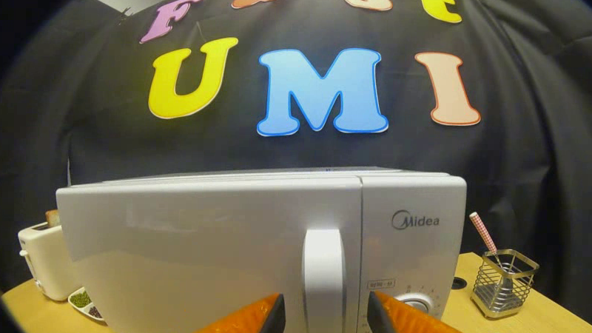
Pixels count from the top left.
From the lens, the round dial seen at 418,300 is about 13.1 cm away.
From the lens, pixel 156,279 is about 14.7 cm away.
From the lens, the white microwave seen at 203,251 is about 14.3 cm away.
